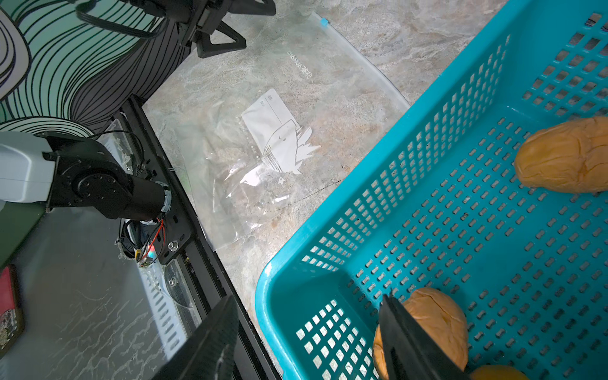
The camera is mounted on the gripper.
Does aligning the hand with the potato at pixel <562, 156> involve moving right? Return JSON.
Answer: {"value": true}
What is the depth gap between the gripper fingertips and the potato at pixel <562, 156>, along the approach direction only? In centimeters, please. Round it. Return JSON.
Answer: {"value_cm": 11}
